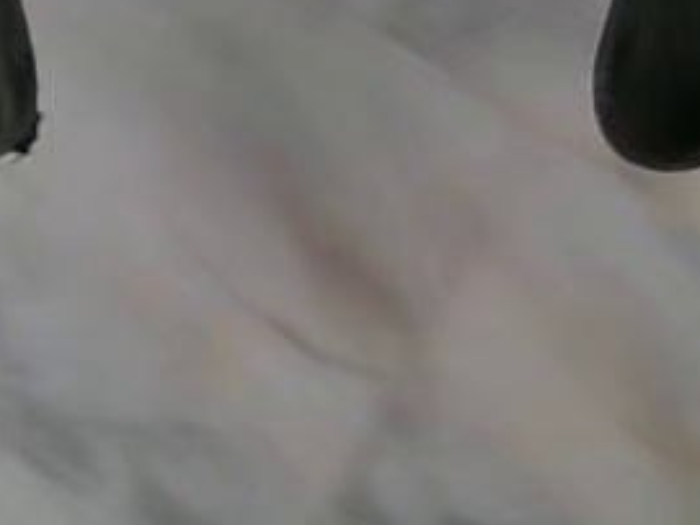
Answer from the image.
The depth of the spot at (453, 497) is 0.714 meters.
The spot at (639, 120) is at a depth of 0.100 meters.
From the viewpoint of this photo, the spot at (164, 523) is 0.644 meters away.
The spot at (319, 319) sits 0.649 meters from the camera.
The spot at (257, 231) has a depth from the camera of 0.627 meters.
